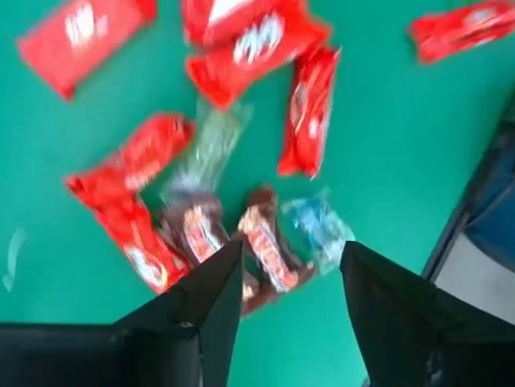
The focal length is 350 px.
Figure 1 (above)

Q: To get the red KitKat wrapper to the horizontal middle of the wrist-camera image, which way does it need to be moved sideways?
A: Right
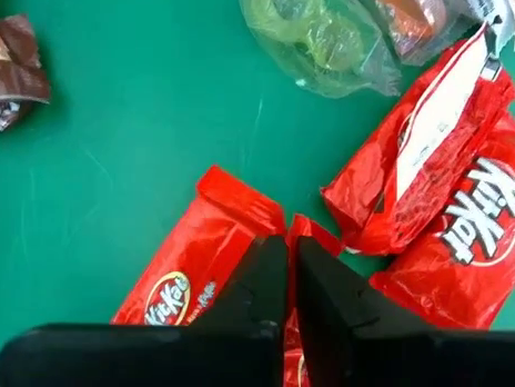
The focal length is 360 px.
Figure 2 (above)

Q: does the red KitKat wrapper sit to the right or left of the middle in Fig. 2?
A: Right
